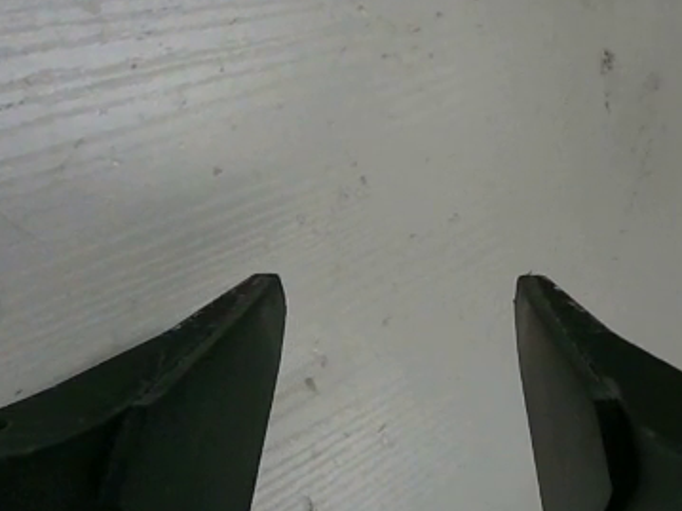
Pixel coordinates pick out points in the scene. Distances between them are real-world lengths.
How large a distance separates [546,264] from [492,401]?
5.1 cm

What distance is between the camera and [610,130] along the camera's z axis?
276 millimetres

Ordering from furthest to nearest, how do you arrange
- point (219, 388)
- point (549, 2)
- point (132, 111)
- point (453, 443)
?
point (549, 2) → point (453, 443) → point (132, 111) → point (219, 388)

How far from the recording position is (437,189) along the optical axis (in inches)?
8.90

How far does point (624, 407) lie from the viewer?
7.9 cm

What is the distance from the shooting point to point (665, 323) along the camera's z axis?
0.29 metres

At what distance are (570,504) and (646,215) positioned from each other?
214mm

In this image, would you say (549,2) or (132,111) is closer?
(132,111)

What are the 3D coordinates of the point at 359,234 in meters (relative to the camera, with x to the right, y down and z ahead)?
(0.006, -0.006, 0.209)

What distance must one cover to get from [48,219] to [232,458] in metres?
0.08

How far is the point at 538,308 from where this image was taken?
122mm

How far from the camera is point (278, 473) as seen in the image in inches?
7.59

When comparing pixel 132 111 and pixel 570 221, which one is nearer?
pixel 132 111

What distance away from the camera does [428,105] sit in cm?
22.6

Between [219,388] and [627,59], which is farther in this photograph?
[627,59]

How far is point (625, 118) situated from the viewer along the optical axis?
0.28m

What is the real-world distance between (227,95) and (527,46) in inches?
4.64

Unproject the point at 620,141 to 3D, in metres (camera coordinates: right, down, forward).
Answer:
(0.110, -0.045, 0.279)

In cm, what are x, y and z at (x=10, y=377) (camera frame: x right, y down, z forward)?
(-6.7, 2.5, 16.0)

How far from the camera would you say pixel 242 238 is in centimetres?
19.0

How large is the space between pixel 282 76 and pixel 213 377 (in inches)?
4.33

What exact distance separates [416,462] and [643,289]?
0.414 feet

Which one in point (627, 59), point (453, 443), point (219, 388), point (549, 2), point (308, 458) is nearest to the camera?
point (219, 388)
